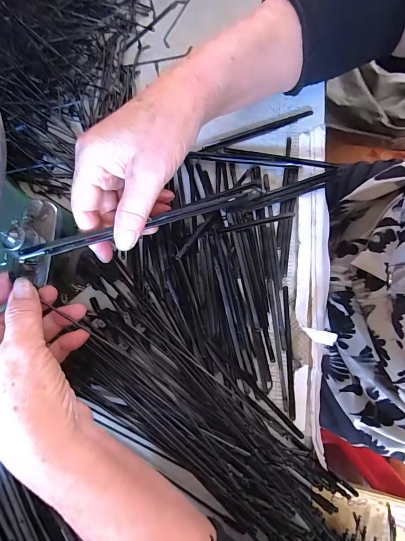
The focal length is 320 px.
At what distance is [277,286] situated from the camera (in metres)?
0.256

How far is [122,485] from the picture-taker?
6.25 inches

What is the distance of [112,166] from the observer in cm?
21.4

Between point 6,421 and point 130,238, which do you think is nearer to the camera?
point 6,421

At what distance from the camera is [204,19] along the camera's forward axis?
333mm

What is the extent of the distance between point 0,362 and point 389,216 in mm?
340

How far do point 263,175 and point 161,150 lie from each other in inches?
4.37

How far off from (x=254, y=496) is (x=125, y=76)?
0.368 m

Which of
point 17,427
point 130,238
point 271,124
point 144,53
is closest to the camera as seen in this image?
point 17,427

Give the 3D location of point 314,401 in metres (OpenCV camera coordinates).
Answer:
(0.082, 0.097, 0.229)

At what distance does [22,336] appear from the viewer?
0.182 meters

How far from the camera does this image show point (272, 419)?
0.233 m

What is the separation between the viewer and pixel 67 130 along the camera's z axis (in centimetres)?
30.7

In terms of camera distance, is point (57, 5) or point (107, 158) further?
point (57, 5)

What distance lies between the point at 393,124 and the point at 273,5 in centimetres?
40.8

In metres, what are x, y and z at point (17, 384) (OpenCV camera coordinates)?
(-0.097, 0.060, 0.164)

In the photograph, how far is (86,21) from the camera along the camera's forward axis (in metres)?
0.317

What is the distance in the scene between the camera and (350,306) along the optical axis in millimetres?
326

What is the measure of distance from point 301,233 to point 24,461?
234 mm

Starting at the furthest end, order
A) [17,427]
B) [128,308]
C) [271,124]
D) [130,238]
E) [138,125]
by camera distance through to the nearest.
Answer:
1. [271,124]
2. [128,308]
3. [130,238]
4. [138,125]
5. [17,427]

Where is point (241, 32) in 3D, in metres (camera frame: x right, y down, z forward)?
(0.026, -0.156, 0.223)

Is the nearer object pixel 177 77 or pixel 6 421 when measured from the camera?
pixel 6 421

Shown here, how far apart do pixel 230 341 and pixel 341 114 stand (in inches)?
19.23
